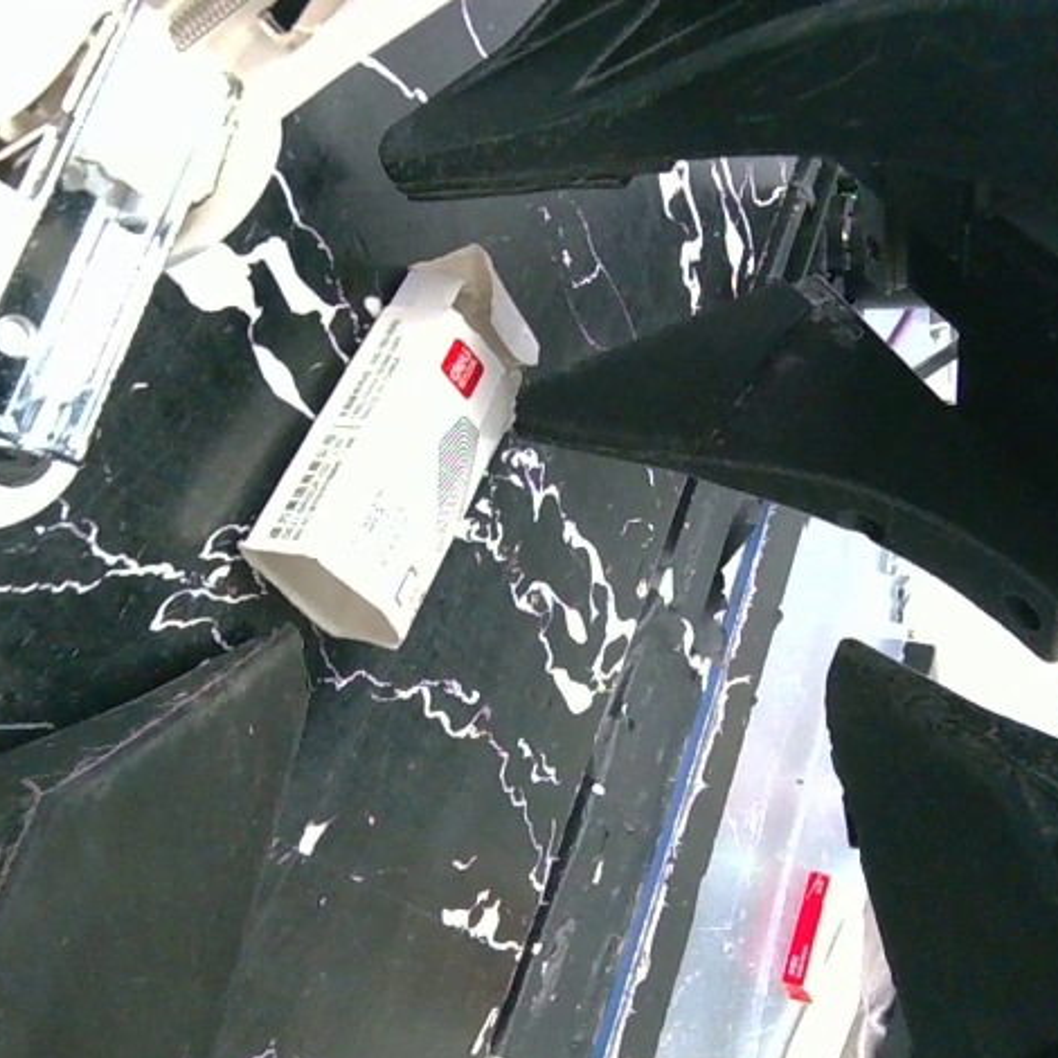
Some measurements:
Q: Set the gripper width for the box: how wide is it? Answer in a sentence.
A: I'd say 1.2 inches.
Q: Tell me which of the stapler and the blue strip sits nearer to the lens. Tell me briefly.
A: The stapler, by the look of it.
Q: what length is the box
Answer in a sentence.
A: It's 2.8 inches long.
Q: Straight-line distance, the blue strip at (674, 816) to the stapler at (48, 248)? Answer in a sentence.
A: I'd say 10.9 inches.
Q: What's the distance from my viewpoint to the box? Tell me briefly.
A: About 5.6 inches.
